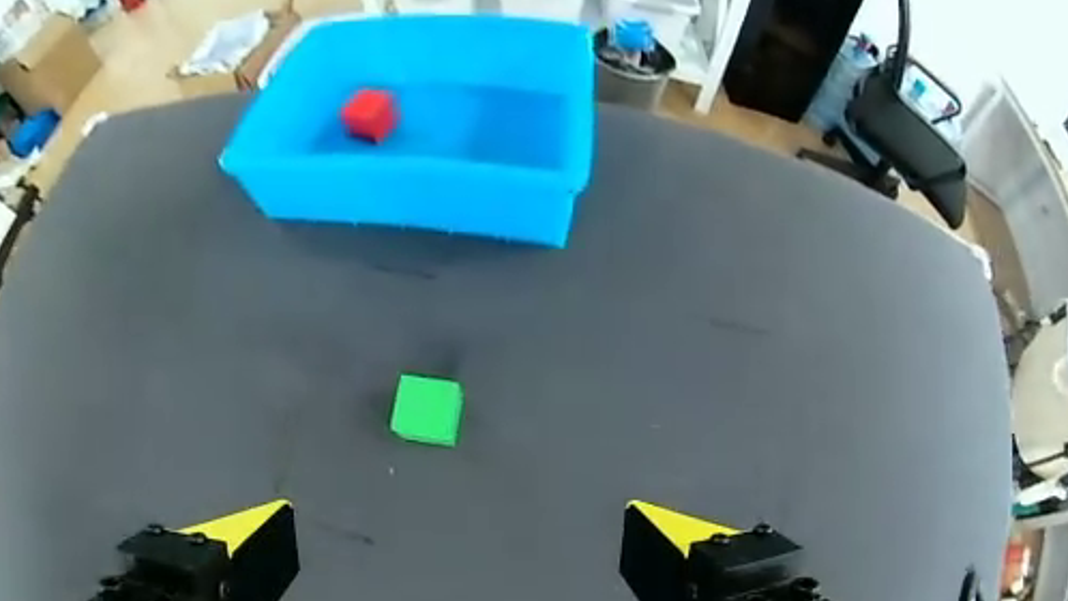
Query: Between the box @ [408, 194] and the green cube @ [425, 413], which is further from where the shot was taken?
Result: That would be the box.
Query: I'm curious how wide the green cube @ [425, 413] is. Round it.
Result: About 0.03 metres, judging by the image.
